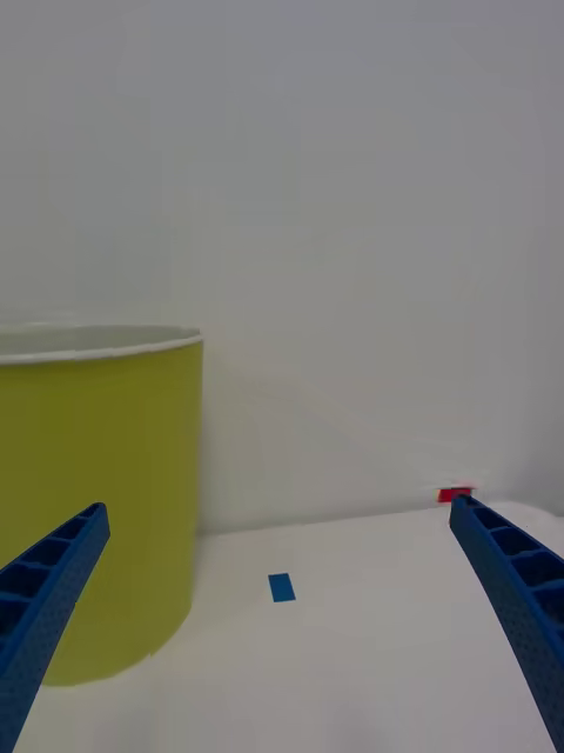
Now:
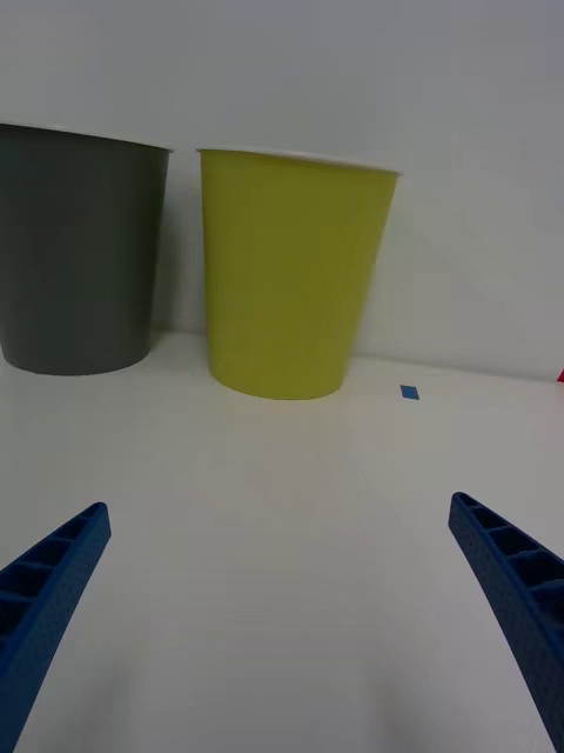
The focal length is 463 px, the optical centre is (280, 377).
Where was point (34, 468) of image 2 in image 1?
out of view
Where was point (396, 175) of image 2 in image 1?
[200, 343]
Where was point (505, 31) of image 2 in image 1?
[295, 163]
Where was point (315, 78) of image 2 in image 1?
[84, 223]
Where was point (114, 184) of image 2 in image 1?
out of view
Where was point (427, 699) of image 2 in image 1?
out of view
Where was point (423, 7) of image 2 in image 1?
[200, 142]
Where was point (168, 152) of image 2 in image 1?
out of view
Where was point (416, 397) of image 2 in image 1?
[289, 593]
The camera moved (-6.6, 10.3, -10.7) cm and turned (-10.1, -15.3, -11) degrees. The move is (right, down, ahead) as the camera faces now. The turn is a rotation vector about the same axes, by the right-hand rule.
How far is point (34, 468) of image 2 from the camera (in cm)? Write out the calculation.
Same point in image 1: out of view, so can't triangulate
Depth ≈ 32.8 cm
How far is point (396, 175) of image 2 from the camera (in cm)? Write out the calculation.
Same point in image 1: (200, 343)
Lens distortion: small
Corrected for the turn = (200, 343) rotated by (10.1, 15.3, 11) degrees = (340, 257)
Disparity in y = 257 - 175 = 82 px
Pixels from centre = 257 - 377 = -120 px
Depth = (focal length * move down - pixels from centre * move ahead) / disparity = (463 * 10.3 - (-120) * (-10.7)) / 82 = (4768.9 - 1284) / 82 = 3484.9 / 82 = 42.5 cm
